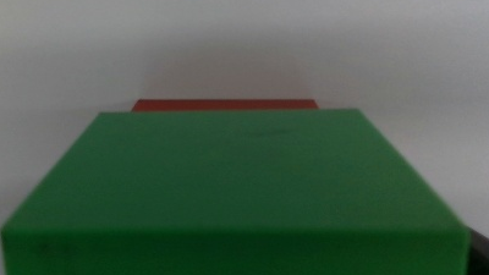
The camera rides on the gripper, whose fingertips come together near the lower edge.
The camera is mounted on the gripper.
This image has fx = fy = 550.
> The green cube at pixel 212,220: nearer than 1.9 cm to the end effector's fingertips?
No
